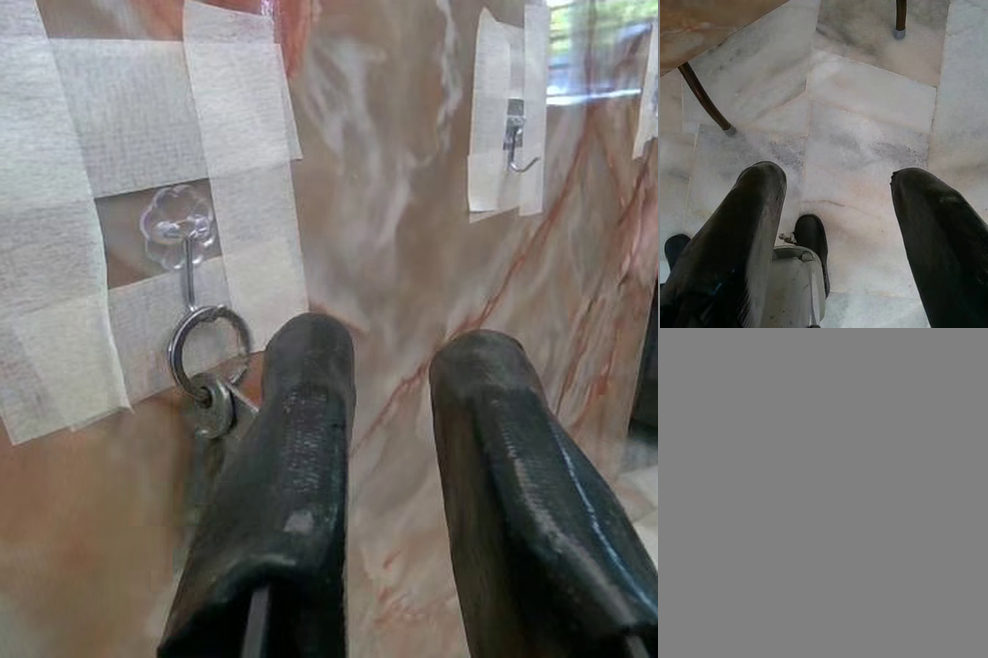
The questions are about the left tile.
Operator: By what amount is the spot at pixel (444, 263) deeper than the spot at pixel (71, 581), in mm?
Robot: 113
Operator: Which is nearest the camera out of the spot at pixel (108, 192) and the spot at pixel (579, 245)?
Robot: spot at pixel (108, 192)
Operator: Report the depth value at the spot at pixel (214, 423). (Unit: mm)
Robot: 168
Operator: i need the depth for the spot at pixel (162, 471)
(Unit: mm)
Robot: 163
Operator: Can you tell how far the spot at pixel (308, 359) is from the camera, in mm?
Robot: 91
